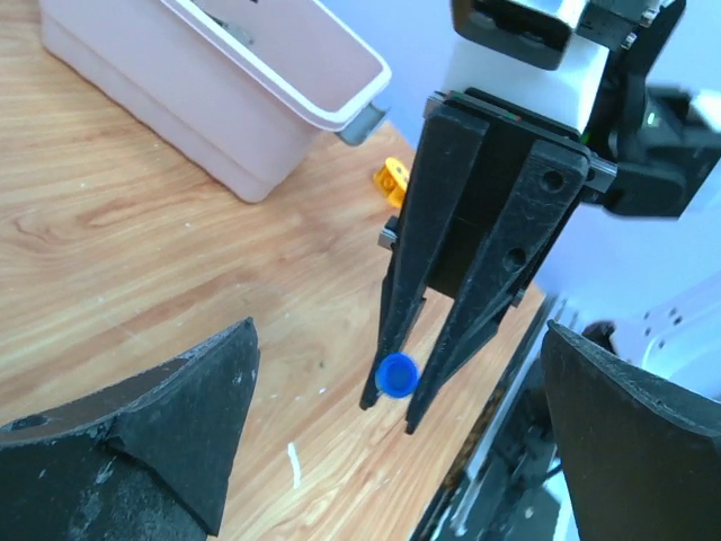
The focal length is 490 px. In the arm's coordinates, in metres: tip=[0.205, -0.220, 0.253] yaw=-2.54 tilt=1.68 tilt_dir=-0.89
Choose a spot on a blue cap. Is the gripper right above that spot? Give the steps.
Blue cap: at (398, 374)
Spot straight below the gripper: (387, 343)
Offset right in the picture ≈ 0.005 m
Offset up in the picture ≈ -0.008 m
Picture right, in the arm's axes = (cos(yaw), sin(yaw)) = (cos(-2.54), sin(-2.54)) = (-0.824, -0.566)
Picture up, in the arm's axes = (-sin(yaw), cos(yaw)) = (0.566, -0.824)
Move = offset right * picture right + offset up * picture up = 0.005 * (-0.824, -0.566) + (-0.008) * (0.566, -0.824) = (-0.009, 0.004) m
Target = tip + move = (0.205, -0.220) + (-0.009, 0.004) = (0.196, -0.216) m
Length of the move = sqrt((-0.009)^2 + 0.004^2) = 0.010 m
Lined up (within 0.02 m)? 0.010 < 0.02, so yes
